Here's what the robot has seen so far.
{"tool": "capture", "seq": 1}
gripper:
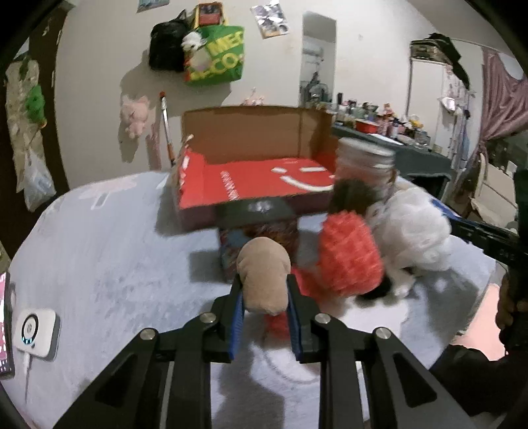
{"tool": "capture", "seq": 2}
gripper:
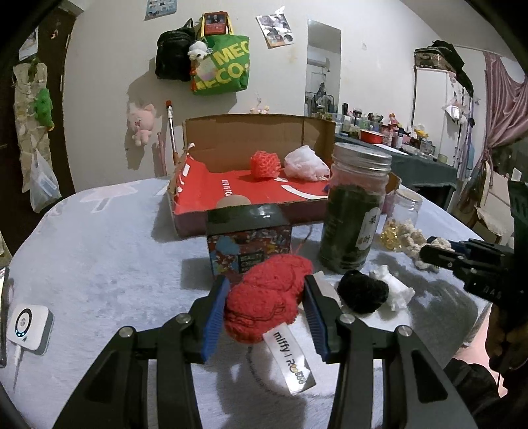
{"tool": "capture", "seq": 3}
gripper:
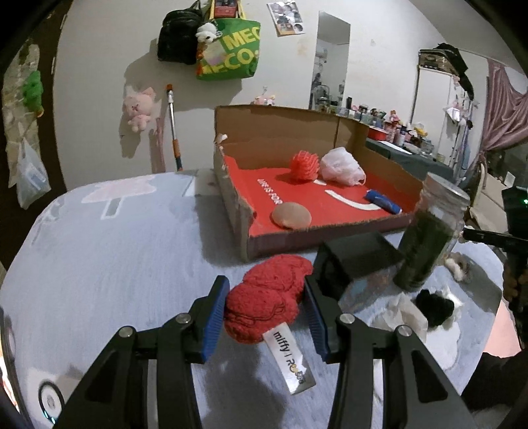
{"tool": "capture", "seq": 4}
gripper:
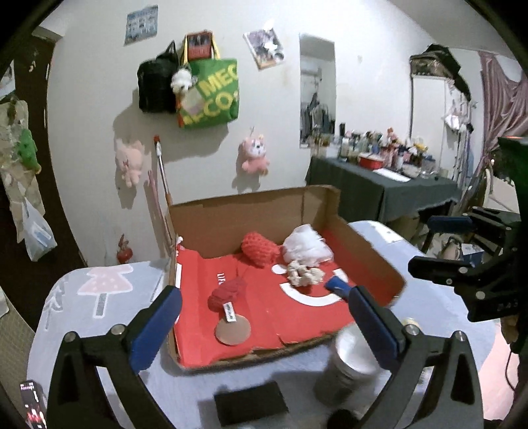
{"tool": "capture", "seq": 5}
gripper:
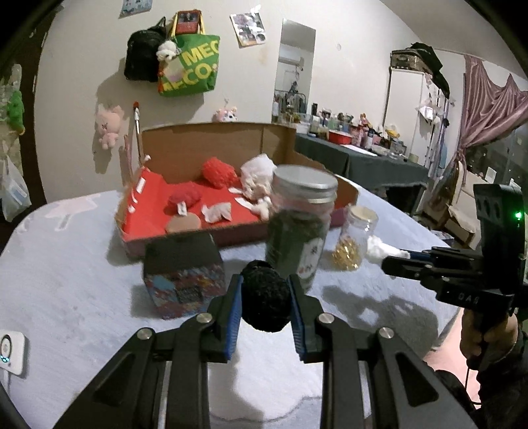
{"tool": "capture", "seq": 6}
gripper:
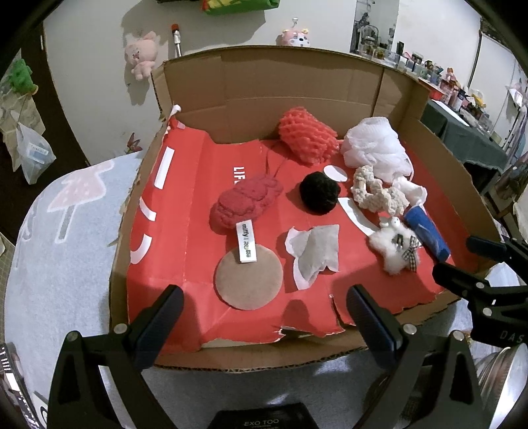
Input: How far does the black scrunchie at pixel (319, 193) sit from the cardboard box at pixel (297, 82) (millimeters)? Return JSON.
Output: {"answer_mm": 151}
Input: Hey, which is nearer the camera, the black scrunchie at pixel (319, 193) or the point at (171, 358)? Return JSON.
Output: {"answer": "point at (171, 358)"}
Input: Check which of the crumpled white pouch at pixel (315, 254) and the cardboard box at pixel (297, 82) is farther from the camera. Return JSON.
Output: {"answer": "cardboard box"}
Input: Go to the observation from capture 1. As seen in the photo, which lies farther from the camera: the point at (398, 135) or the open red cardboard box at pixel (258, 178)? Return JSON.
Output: {"answer": "point at (398, 135)"}
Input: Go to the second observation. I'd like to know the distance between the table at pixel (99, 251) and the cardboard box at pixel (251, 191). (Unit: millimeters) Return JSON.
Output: {"answer_mm": 272}
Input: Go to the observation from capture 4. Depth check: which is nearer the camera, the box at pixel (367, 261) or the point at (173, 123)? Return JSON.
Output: {"answer": "box at pixel (367, 261)"}
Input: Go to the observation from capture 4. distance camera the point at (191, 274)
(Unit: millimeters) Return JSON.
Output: {"answer_mm": 356}
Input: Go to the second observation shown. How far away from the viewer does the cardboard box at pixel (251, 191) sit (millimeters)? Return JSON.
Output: {"answer_mm": 363}
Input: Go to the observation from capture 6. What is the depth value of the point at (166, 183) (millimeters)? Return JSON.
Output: {"answer_mm": 178}
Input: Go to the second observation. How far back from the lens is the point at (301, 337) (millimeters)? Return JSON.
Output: {"answer_mm": 141}
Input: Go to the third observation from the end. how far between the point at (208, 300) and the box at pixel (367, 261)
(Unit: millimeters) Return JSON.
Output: {"answer_mm": 304}
